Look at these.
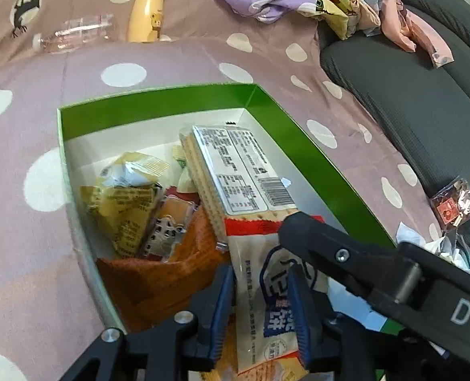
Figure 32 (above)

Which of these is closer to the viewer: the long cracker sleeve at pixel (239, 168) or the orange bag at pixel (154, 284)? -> Between the long cracker sleeve at pixel (239, 168) and the orange bag at pixel (154, 284), the one closer to the camera is the orange bag.
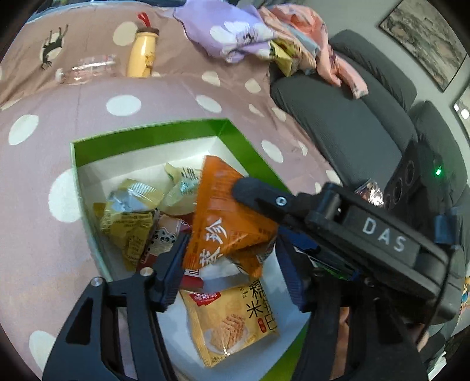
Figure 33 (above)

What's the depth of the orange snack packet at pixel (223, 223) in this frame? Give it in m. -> The orange snack packet at pixel (223, 223) lies at roughly 0.099 meters from the camera.
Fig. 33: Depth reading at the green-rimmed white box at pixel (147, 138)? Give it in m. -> The scene depth at the green-rimmed white box at pixel (147, 138) is 0.168 meters.
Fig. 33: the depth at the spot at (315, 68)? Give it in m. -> Seen from the camera, the spot at (315, 68) lies at a depth of 0.544 meters.
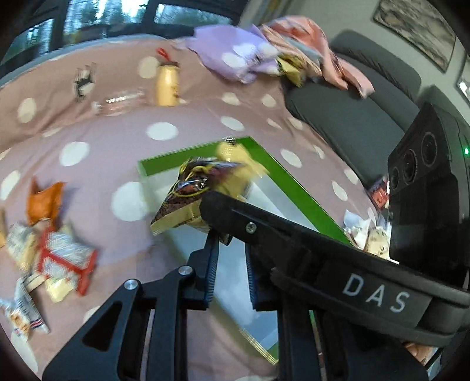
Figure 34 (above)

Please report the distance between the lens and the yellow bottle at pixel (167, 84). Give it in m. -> The distance from the camera to the yellow bottle at pixel (167, 84) is 0.409 meters.
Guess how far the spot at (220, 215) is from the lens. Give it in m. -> The camera is separated from the spot at (220, 215) by 0.081 meters.
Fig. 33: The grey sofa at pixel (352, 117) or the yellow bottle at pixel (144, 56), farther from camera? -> From the camera's viewpoint, the farther of the grey sofa at pixel (352, 117) and the yellow bottle at pixel (144, 56) is the grey sofa.
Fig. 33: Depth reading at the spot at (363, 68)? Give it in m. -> Relative to the camera, the spot at (363, 68) sits at a depth of 0.553 meters.
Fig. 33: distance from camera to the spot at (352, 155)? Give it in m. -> Relative to the camera, the spot at (352, 155) sits at a depth of 0.564 meters.
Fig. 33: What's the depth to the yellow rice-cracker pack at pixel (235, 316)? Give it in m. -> The yellow rice-cracker pack at pixel (235, 316) is at a depth of 0.133 meters.
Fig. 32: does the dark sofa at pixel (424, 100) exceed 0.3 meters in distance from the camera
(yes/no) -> yes
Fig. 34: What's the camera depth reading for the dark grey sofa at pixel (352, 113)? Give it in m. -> Judging by eye, the dark grey sofa at pixel (352, 113) is 0.582 meters from the camera.
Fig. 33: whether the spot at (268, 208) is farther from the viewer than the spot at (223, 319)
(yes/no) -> no
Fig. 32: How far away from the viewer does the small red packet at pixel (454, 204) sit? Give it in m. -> The photo places the small red packet at pixel (454, 204) at a depth of 0.414 meters.
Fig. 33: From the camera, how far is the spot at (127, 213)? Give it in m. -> From where the picture was taken, the spot at (127, 213) is about 0.120 meters away.
